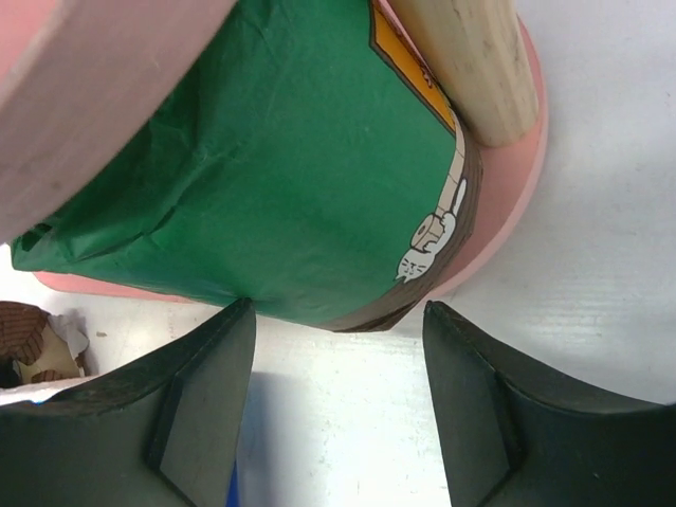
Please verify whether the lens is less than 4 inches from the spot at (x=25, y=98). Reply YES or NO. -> YES
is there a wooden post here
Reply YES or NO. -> YES
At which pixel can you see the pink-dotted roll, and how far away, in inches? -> The camera can't see the pink-dotted roll from here.
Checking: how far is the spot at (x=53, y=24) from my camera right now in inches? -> approximately 2 inches
